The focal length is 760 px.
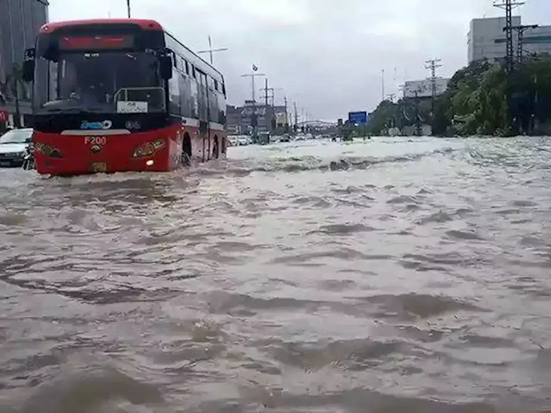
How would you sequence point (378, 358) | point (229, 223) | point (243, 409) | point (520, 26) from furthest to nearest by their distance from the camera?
point (520, 26)
point (229, 223)
point (378, 358)
point (243, 409)

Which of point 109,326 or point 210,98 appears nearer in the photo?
point 109,326

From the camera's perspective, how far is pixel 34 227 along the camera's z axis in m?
6.44

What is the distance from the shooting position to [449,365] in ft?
9.00

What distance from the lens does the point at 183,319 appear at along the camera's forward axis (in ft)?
11.1

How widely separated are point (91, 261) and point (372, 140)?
56.4 m

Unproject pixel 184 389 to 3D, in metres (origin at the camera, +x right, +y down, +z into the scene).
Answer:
(-0.31, 0.62, 2.53)

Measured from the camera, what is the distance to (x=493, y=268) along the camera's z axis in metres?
4.36

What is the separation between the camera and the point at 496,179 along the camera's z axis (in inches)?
409

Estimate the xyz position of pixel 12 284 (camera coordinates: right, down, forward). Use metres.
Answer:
(-1.48, 0.44, 4.21)

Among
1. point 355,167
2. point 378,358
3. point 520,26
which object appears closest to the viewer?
point 378,358

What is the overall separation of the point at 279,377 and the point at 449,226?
3612 millimetres

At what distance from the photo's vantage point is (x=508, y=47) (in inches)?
2158

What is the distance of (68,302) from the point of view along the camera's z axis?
3.74 metres

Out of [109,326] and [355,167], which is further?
[355,167]

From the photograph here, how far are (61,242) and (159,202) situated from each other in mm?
2527

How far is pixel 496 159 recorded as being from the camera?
15.8 metres

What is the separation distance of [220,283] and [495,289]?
1.42m

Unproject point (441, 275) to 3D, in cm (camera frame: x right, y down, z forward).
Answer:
(91, 38, 419)

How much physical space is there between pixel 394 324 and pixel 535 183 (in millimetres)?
6933

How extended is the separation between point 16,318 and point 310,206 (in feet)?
14.7

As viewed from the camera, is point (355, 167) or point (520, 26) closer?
point (355, 167)

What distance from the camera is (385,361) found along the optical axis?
9.19 ft
